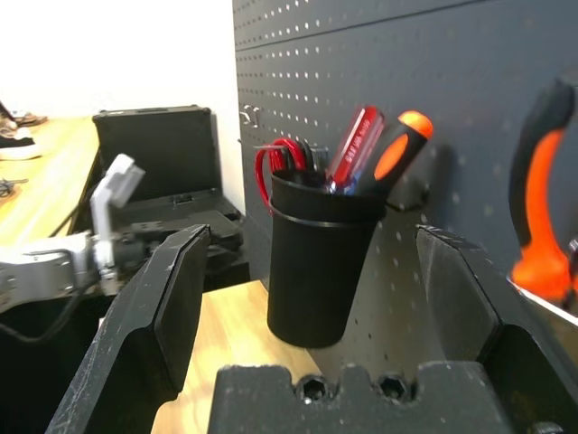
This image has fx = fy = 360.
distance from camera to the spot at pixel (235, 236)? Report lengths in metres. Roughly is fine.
1.05
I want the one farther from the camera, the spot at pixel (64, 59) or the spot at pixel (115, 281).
spot at pixel (64, 59)
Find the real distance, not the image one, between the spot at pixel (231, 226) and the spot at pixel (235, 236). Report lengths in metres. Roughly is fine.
0.06
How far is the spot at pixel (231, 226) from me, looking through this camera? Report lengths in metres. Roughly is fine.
1.10
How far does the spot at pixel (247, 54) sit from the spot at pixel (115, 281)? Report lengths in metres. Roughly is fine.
0.39
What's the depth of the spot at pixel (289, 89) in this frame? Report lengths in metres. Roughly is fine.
0.44
